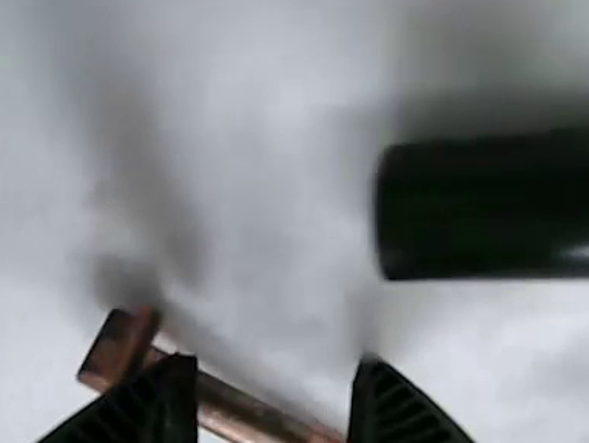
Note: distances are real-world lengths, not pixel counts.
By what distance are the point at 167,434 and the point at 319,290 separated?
0.118ft

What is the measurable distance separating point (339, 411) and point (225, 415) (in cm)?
2.3

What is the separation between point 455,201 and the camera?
0.085m

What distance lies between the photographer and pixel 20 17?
0.346ft

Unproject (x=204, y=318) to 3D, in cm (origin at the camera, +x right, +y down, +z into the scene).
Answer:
(-1.7, 1.8, 13.1)

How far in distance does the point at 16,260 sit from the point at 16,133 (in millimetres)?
30

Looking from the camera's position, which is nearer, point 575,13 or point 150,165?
point 575,13

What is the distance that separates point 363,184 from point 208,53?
0.030m

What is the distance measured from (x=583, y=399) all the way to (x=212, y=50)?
82mm

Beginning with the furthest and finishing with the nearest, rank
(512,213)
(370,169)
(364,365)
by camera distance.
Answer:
(364,365), (370,169), (512,213)

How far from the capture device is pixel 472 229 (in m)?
0.086

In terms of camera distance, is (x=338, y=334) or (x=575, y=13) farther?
(x=338, y=334)

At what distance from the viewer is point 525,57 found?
0.299ft

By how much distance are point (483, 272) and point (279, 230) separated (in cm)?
3.7

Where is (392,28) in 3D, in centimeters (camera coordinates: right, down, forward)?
(1.2, -2.4, 9.3)

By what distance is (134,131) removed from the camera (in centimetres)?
11.2

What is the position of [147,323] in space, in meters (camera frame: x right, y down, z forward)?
(-0.028, 0.019, 0.131)

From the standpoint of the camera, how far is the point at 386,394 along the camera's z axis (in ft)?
0.381

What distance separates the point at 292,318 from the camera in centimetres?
12.5

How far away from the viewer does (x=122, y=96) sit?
0.109 m

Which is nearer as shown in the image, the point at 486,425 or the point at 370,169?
the point at 370,169

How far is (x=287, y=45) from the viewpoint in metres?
0.098

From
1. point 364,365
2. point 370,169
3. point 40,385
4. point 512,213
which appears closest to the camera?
point 512,213
